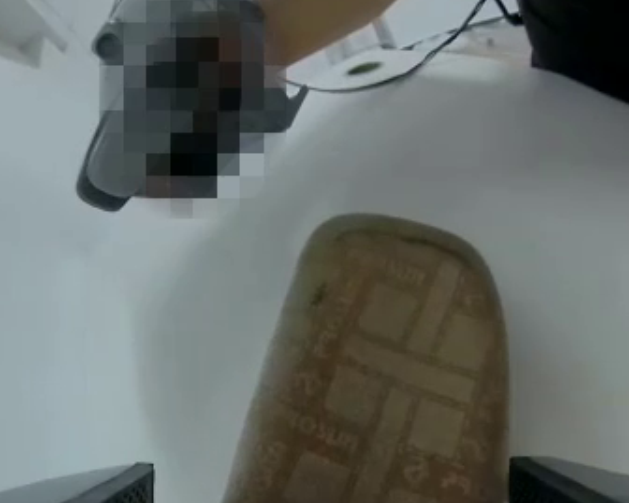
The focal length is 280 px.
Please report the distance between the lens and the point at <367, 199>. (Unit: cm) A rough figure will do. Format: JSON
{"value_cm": 21}
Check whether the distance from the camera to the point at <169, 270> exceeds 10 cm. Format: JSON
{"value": true}
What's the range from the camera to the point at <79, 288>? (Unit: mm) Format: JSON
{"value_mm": 304}
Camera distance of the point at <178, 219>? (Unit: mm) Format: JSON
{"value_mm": 287}
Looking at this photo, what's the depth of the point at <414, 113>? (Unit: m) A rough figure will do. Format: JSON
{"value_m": 0.26}
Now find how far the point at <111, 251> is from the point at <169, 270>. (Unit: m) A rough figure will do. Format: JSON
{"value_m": 0.14}
